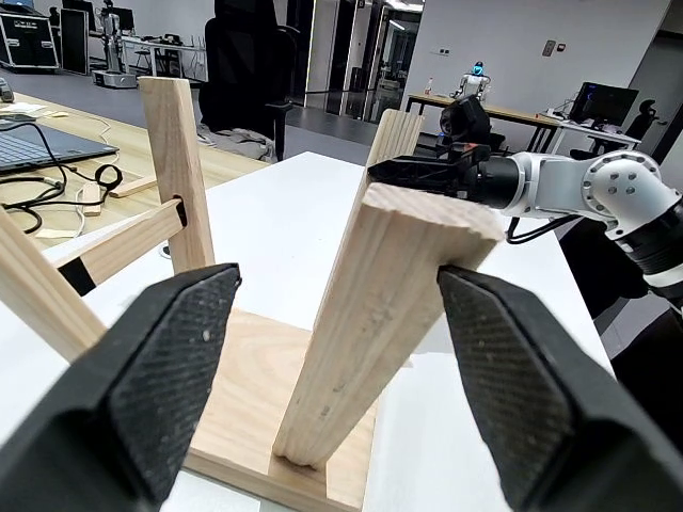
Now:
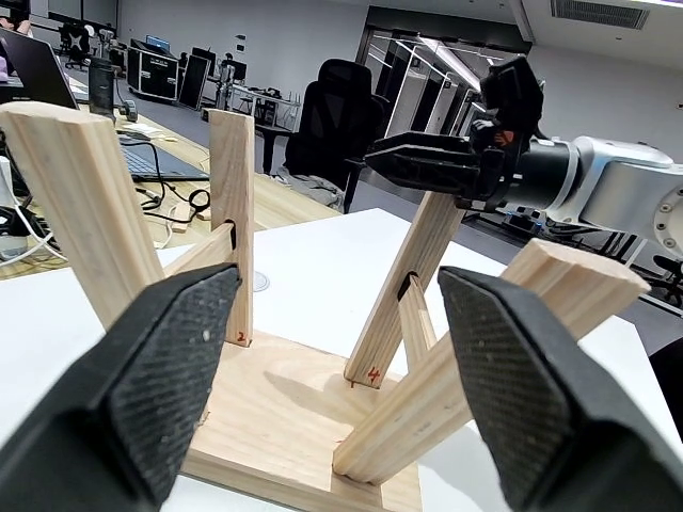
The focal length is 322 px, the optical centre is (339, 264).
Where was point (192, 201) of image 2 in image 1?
[100, 179]
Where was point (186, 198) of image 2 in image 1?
[92, 178]
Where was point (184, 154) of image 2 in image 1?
[78, 128]
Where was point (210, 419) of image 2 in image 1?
hidden
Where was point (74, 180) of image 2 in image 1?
out of view
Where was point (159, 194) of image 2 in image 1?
[60, 179]
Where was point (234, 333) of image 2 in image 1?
hidden
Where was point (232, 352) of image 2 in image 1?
hidden
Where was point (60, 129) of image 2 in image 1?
out of view
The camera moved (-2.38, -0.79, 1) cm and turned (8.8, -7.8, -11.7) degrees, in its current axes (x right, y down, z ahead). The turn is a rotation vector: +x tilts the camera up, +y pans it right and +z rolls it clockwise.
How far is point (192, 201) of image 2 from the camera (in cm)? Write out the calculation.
In image 1: (100, 179)
Lens distortion: small
With the camera's turn undone = (100, 179) rotated by (-8.8, 7.8, 11.7) degrees = (183, 198)
Disparity in x = 183 - 192 = -9 px, too small to triangulate
Depth by eye ~ 69.2 cm
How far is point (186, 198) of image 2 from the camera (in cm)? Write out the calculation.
In image 1: (92, 178)
Lens distortion: small
With the camera's turn undone = (92, 178) rotated by (-8.8, 7.8, 11.7) degrees = (177, 196)
Disparity in x = 177 - 186 = -9 px, too small to triangulate
Depth by eye ~ 69.6 cm
